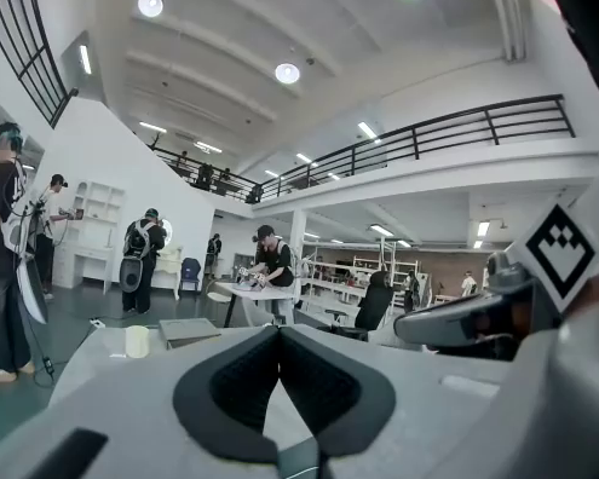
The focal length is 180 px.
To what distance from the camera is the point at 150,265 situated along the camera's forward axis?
207.5 cm

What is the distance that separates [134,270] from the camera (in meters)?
1.87

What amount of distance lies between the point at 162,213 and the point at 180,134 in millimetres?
5582

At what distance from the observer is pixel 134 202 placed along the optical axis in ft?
8.75

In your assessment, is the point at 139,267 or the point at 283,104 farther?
the point at 283,104

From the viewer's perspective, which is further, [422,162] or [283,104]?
[283,104]

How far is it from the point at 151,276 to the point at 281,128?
631.8 centimetres

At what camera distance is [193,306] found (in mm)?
2827

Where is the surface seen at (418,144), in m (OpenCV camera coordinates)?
(2.094, -1.630, 2.737)

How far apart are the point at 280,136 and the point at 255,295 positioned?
6305mm

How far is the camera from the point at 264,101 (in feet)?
17.87

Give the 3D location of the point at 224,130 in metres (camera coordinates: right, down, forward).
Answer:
(-3.083, -4.690, 6.647)

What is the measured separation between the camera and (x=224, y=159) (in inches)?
338.49

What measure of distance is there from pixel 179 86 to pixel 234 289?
6.93m

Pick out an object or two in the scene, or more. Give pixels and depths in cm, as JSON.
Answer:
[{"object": "box", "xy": [188, 330], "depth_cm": 63.6}]

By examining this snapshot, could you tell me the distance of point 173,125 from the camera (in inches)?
232.76

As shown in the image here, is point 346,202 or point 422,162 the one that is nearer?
point 422,162

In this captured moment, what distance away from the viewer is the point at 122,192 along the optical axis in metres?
2.47
